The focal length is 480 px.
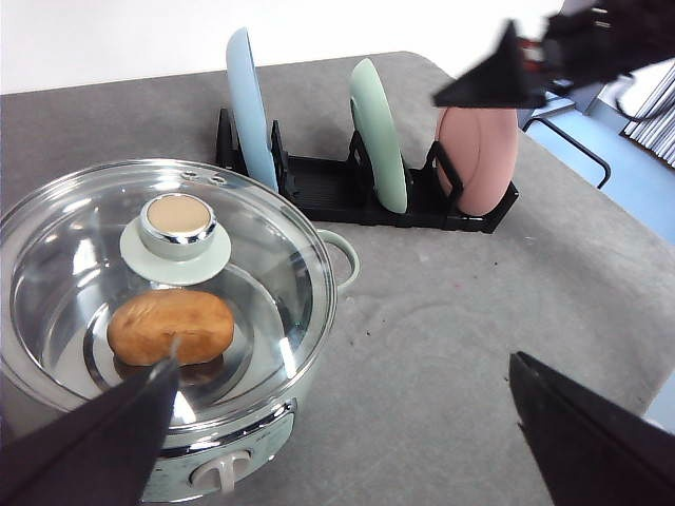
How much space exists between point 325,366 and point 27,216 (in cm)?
29.2

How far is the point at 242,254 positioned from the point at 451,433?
0.275m

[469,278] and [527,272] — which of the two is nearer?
[469,278]

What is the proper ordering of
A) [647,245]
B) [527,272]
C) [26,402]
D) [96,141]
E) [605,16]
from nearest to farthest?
[26,402], [605,16], [96,141], [527,272], [647,245]

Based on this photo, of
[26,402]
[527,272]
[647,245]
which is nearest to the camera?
[26,402]

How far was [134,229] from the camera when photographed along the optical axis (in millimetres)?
324

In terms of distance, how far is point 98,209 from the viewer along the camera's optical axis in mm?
394

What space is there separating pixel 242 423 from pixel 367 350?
243 millimetres

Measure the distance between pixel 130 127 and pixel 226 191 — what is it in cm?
33.1

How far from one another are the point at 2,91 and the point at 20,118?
0.067 m

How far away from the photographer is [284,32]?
89.5cm

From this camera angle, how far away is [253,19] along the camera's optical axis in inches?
32.79

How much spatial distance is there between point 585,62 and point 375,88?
0.704ft

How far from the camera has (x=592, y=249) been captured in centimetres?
78.7

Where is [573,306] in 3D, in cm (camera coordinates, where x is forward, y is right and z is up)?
(67.4, 31.1, -7.6)

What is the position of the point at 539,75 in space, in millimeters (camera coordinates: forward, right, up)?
(439, 172, 161)

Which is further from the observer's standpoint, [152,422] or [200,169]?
[200,169]

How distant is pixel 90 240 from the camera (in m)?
0.396

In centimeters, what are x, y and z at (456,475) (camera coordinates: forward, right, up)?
(45.5, 9.9, -21.1)

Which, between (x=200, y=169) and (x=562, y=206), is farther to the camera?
(x=562, y=206)

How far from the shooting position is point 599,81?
1.444 feet

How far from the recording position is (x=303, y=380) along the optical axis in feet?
1.088

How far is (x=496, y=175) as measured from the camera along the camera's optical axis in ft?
1.996
